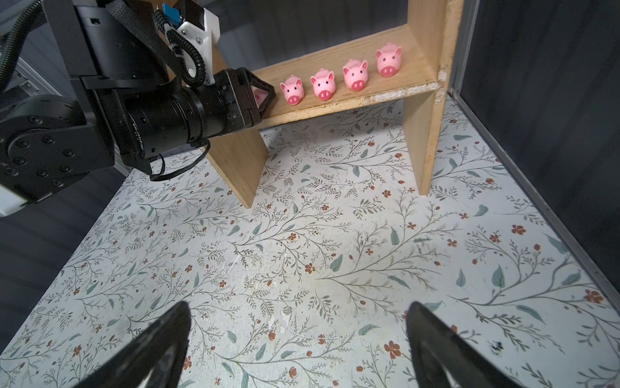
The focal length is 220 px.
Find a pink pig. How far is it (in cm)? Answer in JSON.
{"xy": [356, 73], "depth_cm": 28.9}
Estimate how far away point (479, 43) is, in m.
0.49
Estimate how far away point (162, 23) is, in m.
0.23
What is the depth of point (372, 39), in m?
0.39
